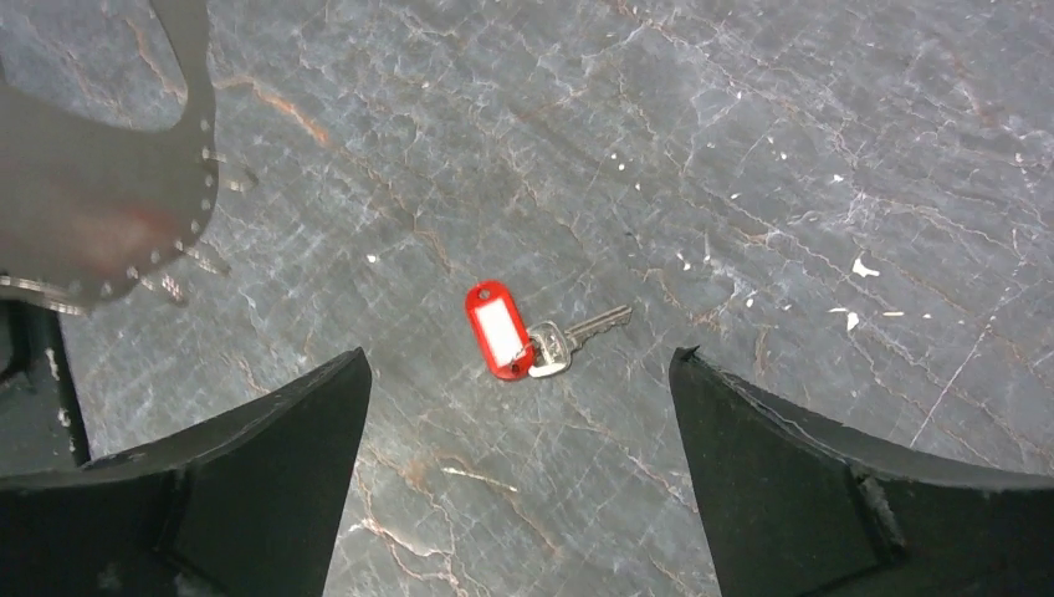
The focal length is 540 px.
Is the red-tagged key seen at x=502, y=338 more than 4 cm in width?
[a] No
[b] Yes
a

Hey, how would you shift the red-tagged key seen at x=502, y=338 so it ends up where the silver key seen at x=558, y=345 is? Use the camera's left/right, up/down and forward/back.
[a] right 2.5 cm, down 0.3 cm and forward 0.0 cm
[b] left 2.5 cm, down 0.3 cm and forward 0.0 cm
a

